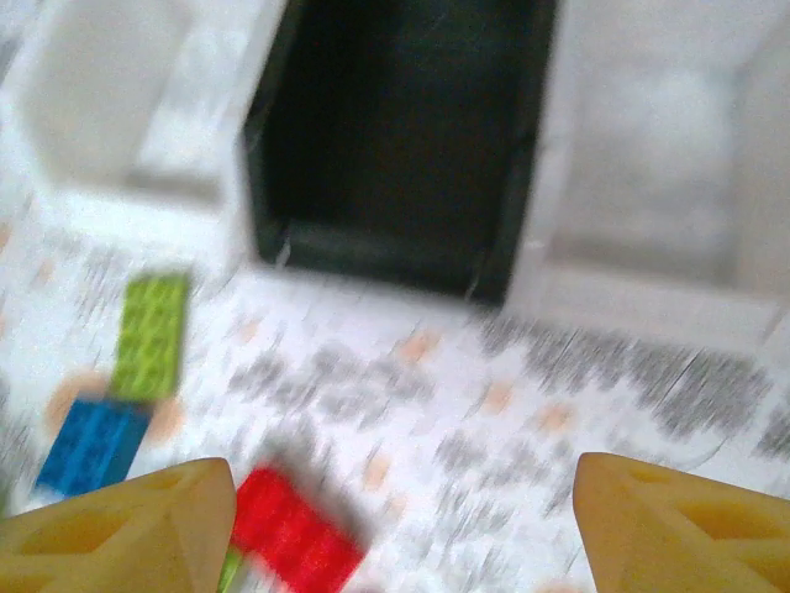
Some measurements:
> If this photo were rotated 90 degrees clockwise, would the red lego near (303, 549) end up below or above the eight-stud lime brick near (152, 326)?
below
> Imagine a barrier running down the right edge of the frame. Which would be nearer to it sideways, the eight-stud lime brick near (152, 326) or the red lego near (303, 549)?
the red lego
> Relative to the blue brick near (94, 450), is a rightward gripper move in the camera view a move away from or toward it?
away from
